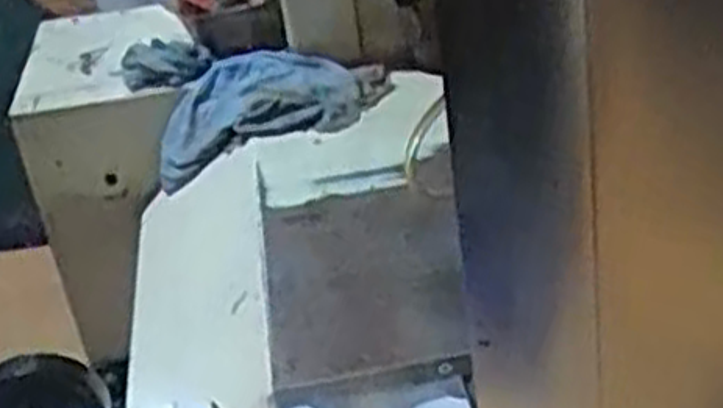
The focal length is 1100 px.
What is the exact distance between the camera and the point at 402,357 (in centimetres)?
97.2

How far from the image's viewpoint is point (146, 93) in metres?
1.463

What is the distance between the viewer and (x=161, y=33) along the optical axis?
1490mm

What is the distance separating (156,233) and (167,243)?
0.020 meters

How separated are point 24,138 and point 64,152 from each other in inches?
2.71

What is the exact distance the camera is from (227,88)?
4.628 ft

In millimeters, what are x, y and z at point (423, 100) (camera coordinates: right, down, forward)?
(76, -125, 1327)

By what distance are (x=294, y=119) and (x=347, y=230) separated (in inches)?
10.12

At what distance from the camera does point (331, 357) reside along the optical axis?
1.020 meters

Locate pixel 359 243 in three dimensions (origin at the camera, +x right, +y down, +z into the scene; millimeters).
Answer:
(-1, 39, 1120)

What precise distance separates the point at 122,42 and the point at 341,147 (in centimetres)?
40.3

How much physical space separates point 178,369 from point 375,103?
413 mm

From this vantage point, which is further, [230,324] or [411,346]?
[230,324]

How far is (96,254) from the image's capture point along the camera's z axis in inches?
58.56

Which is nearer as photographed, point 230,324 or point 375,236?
point 375,236

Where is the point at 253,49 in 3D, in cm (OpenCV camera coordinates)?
(-14.6, -20.9, 148.8)

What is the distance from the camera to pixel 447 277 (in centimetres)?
103.3

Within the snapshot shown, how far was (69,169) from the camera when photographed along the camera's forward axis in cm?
150.6

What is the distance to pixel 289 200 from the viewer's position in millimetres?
1215

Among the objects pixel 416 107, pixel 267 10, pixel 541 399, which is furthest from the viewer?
pixel 267 10

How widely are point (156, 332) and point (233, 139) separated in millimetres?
272

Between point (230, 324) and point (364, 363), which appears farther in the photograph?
point (230, 324)

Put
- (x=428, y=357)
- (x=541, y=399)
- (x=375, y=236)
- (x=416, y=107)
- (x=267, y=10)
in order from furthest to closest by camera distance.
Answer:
1. (x=267, y=10)
2. (x=416, y=107)
3. (x=375, y=236)
4. (x=428, y=357)
5. (x=541, y=399)
